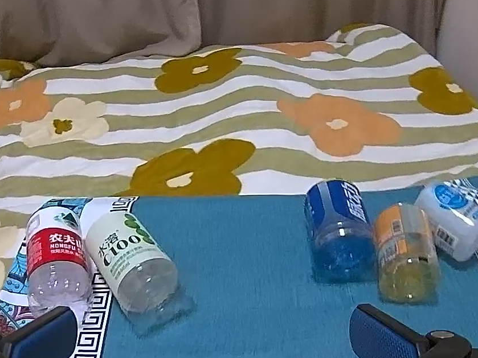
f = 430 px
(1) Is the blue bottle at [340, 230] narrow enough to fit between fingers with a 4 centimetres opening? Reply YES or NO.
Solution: NO
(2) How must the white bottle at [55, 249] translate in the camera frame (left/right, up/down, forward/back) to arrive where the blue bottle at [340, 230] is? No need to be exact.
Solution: 26 centimetres right / 2 centimetres up / 1 centimetre back
